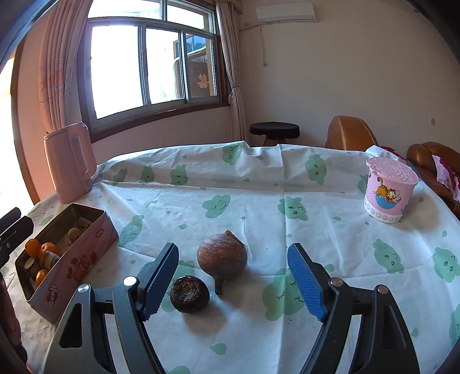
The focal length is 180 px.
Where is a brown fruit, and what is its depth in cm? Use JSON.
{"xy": [222, 256], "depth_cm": 15.3}
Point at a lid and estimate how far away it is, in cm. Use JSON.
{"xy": [382, 164], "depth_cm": 21.0}
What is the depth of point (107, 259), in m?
0.194
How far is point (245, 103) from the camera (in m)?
2.266
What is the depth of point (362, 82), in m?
1.354
